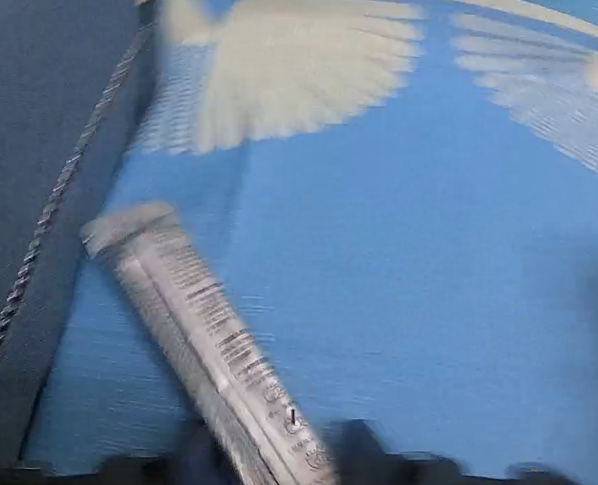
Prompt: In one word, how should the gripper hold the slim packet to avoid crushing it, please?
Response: Gently

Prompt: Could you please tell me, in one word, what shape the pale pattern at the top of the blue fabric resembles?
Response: Fan

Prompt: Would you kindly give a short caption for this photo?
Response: Slim silvery packet over blue patterned fabric

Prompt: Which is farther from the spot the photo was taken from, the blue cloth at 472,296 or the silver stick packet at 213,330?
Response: blue cloth

